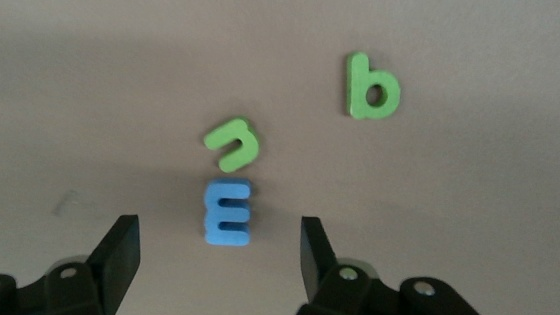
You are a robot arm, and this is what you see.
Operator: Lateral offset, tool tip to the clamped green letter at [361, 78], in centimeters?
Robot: right by 6.7 centimeters
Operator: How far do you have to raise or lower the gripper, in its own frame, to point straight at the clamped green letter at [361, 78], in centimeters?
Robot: up by 7.0 centimeters
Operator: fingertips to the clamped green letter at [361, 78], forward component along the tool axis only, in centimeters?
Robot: 2.9 centimeters
